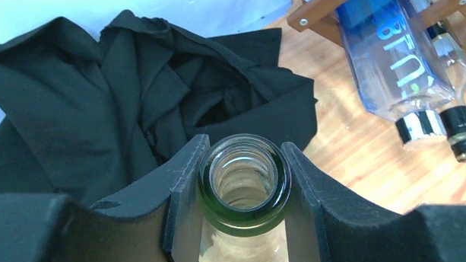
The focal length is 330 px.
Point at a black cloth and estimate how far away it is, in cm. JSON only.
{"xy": [108, 102], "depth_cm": 31.6}
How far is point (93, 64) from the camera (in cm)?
33.0
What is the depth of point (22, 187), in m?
0.366
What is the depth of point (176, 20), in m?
0.434
